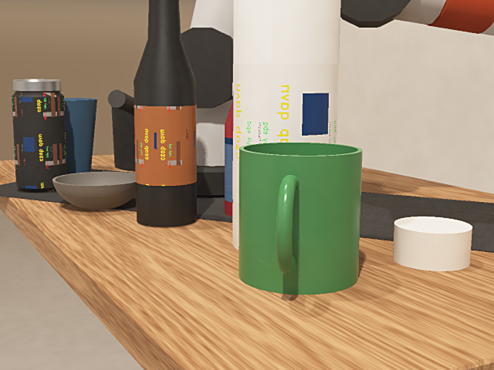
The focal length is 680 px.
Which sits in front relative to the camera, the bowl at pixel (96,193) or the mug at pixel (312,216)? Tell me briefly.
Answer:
Closer: the mug
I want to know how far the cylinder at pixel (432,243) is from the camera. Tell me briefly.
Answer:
The depth is 51.5 cm.
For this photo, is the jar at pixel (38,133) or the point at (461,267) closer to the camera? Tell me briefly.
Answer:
Looks like the point at (461,267).
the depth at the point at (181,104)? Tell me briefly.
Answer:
63.8 cm.
